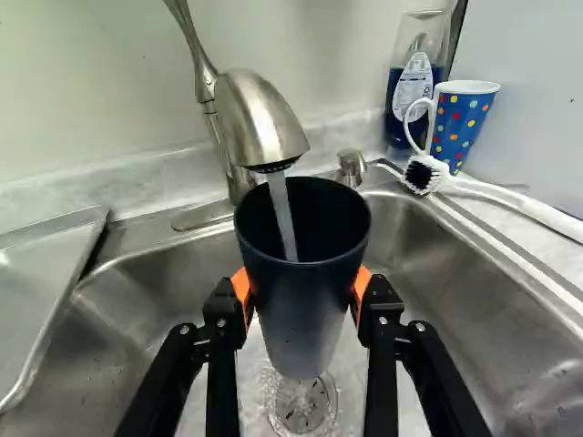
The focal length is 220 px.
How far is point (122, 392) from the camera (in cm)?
29.5
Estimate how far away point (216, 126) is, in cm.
28.9
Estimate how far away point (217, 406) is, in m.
0.09
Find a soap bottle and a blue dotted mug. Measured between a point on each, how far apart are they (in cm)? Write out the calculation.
Soap bottle: pixel (420, 52), depth ≈ 34.6 cm
Blue dotted mug: pixel (460, 105), depth ≈ 31.9 cm
Offset across the image ≈ 11.1 cm
Depth offset = 34.6 − 31.9 = 2.7 cm
Total distance = √(offset across the image² + depth offset²) = √(11.1² + 2.7²) = 11.4 cm
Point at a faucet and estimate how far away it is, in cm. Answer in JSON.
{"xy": [258, 136], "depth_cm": 12.7}
